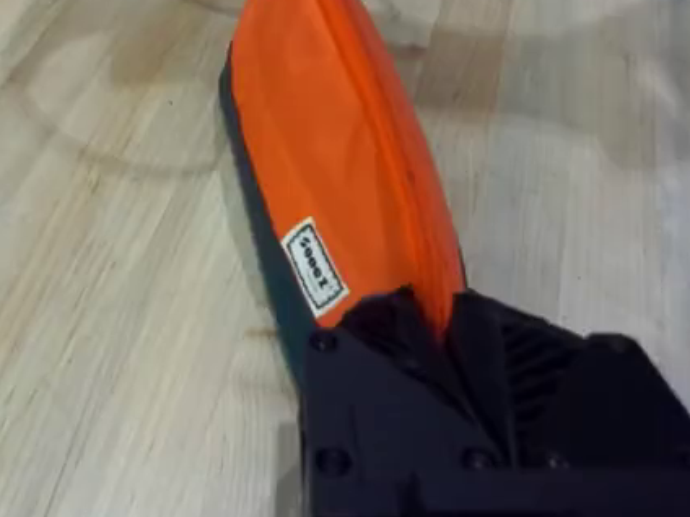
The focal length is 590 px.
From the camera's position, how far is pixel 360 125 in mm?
211

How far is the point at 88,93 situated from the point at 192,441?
0.686 ft

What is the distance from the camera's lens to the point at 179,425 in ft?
0.80

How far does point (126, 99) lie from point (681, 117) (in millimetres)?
320

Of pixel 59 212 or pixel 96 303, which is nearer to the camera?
pixel 96 303

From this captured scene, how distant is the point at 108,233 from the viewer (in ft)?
0.93

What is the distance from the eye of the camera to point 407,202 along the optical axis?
0.660ft

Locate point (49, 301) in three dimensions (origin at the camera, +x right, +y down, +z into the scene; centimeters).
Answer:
(-13.7, 2.0, 26.3)

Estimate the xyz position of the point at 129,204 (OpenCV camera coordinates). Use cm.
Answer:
(-11.0, -2.8, 29.4)

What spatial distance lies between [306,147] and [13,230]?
162mm

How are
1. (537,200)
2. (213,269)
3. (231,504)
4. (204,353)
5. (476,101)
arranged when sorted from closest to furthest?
1. (231,504)
2. (204,353)
3. (213,269)
4. (537,200)
5. (476,101)

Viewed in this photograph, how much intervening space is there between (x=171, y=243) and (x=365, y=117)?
12.6 centimetres

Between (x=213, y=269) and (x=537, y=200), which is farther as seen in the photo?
(x=537, y=200)

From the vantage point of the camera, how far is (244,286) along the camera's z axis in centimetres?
27.8

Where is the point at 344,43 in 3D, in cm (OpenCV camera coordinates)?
(-0.1, -7.7, 21.3)

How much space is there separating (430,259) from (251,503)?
121 mm

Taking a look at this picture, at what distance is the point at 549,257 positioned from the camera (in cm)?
30.4

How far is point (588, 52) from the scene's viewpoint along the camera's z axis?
383 millimetres

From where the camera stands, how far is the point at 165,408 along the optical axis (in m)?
0.24

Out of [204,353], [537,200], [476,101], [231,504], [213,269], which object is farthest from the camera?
[476,101]

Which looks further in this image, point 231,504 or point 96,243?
point 96,243

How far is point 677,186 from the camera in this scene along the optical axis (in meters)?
0.34

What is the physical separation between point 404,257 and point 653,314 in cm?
15.7
